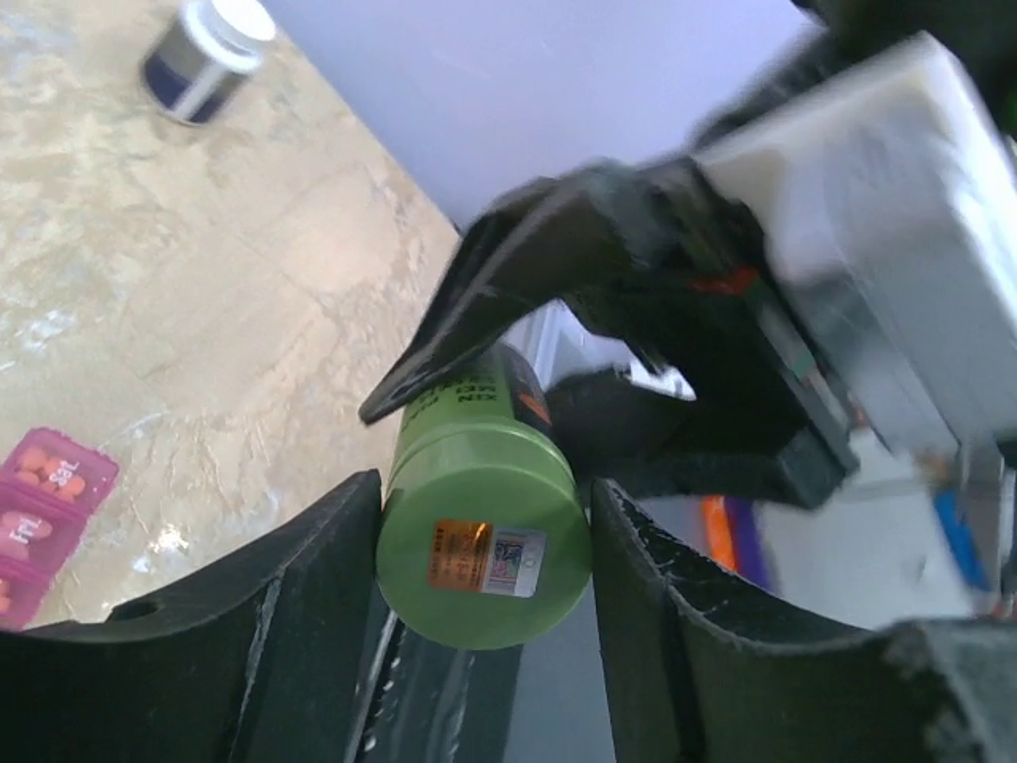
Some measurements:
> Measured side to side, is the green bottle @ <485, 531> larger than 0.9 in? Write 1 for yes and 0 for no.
1
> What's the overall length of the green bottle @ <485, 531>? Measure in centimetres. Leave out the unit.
7.3
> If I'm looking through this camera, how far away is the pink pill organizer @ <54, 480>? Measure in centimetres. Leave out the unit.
26.7
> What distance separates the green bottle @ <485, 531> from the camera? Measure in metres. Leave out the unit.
0.136
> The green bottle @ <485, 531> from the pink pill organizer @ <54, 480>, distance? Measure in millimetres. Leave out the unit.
236
